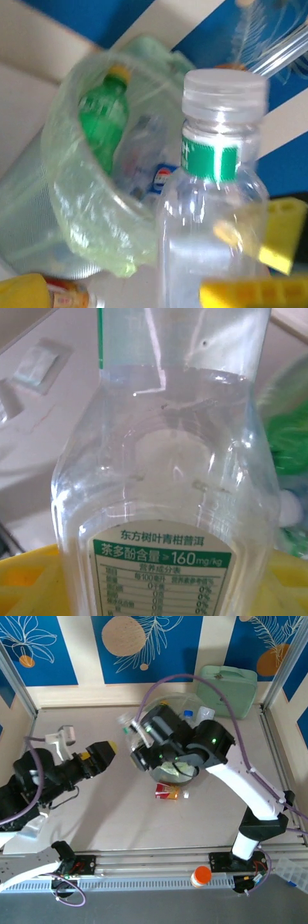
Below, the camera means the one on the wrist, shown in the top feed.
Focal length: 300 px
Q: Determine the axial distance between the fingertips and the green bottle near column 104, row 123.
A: 11 in.
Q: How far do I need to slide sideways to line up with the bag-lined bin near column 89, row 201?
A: Left by 4 in.
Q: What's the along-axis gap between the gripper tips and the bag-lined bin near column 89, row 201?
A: 7 in.
